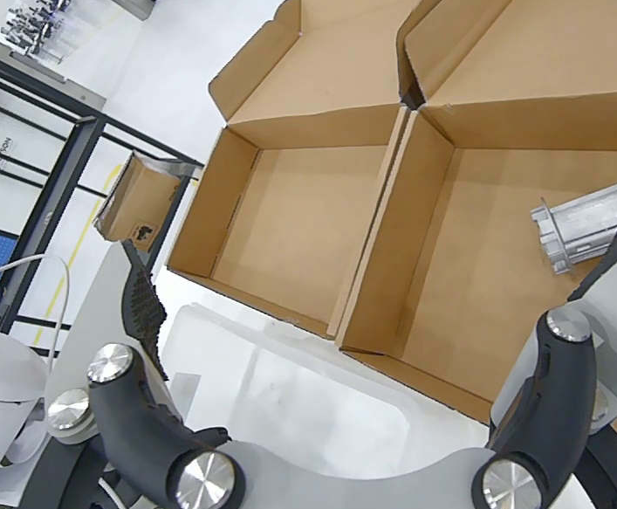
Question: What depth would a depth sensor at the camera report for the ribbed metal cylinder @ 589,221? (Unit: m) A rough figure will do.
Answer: 0.23 m.

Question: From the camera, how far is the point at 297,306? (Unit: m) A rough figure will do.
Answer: 0.48 m.

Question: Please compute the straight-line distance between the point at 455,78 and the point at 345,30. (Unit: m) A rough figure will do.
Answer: 0.26 m.

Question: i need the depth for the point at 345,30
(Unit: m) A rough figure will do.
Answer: 0.53 m.

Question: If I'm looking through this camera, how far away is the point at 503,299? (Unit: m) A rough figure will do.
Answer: 0.31 m.

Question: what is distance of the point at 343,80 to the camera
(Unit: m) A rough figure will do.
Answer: 0.45 m.

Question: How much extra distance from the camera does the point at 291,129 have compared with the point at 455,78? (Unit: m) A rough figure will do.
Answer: 0.18 m.

